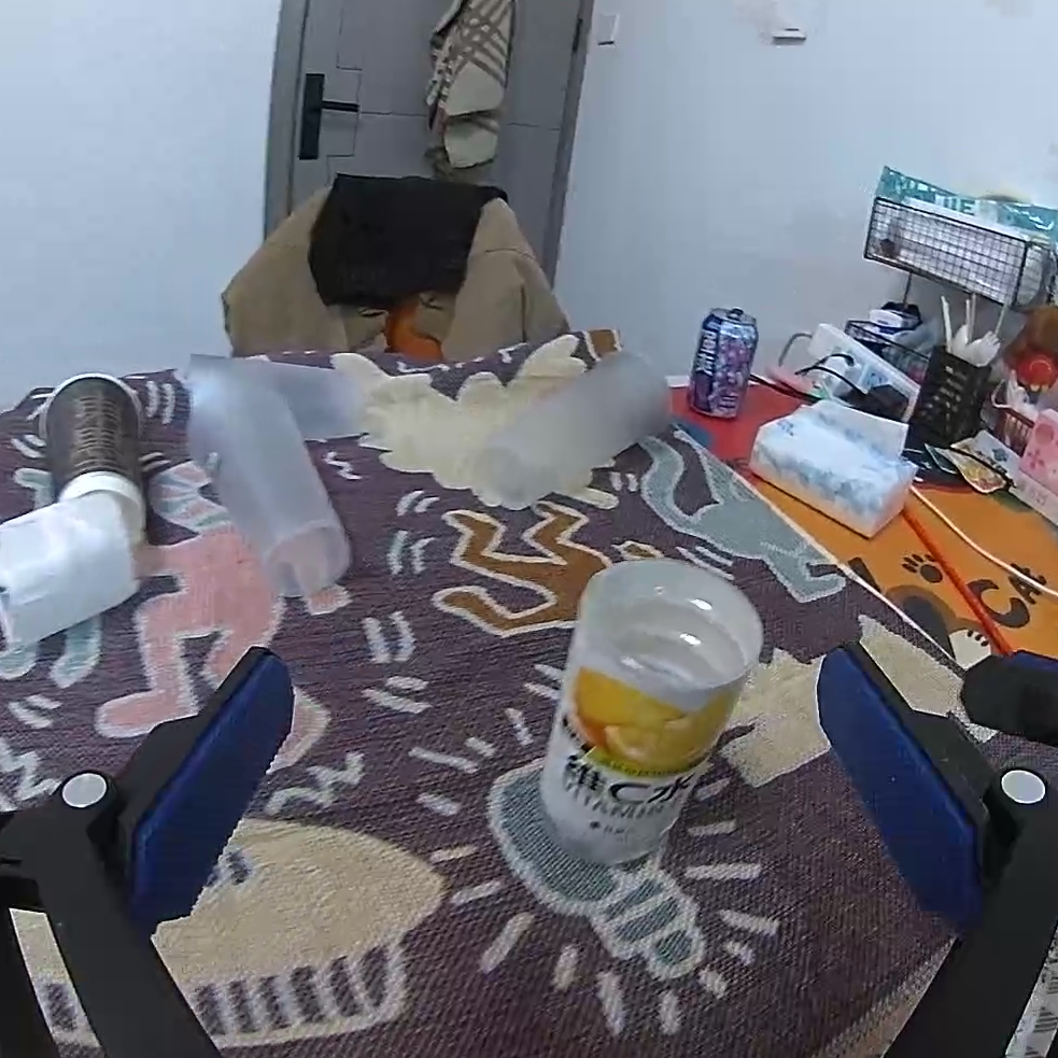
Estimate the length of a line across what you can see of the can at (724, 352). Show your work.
Real span ≈ 12.2 cm
Edge pixels: (711, 416), (734, 308)
Apparent span = √((734 − 711)² + (416 − 308)²) = 110 px
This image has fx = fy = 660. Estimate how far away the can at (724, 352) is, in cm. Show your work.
Depth = focal length × real span ÷ apparent span = 660 × 12.2 ÷ 110 = 73.2 cm
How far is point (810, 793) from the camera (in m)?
0.297
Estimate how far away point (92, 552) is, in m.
0.304
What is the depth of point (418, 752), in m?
0.297
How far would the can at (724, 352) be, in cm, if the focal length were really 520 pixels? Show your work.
Depth = focal length × real span ÷ apparent span = 520 × 12.2 ÷ 110 = 57.7 cm
